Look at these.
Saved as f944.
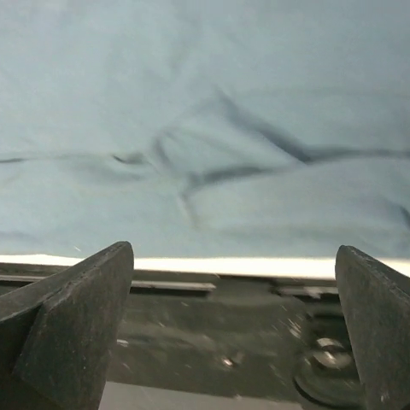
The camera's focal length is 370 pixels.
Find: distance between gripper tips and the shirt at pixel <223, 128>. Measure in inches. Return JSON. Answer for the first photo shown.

{"value_in": 5.1}

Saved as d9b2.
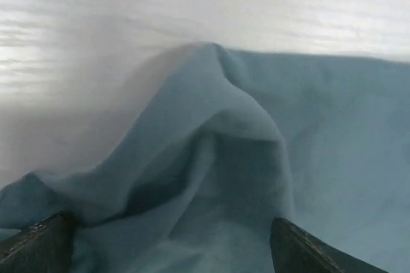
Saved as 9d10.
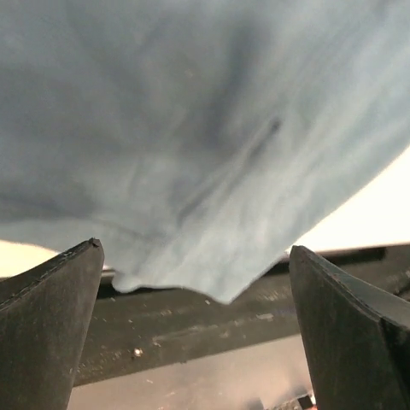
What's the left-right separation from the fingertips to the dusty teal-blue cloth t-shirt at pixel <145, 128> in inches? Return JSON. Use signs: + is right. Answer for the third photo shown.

{"right_in": -0.8}

